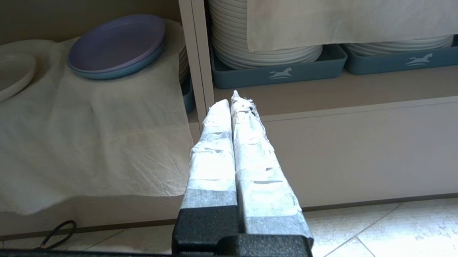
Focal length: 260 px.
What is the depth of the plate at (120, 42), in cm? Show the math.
True size ≈ 19.0 cm
Endpoints: (68, 63), (165, 26)
Size in the image = √((165 − 68)² + (63 − 26)²) = 104 px
Distance = focal length × true size / size in the image = 260 × 19.0 / 104 = 47.5 cm
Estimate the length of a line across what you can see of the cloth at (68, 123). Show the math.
True size ≈ 32.8 cm
Endpoints: (58, 43), (77, 195)
Size in the image = √((77 − 58)² + (195 − 43)²) = 153 px
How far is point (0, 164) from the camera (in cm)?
47.8
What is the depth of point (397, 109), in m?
0.452
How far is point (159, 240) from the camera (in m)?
0.693
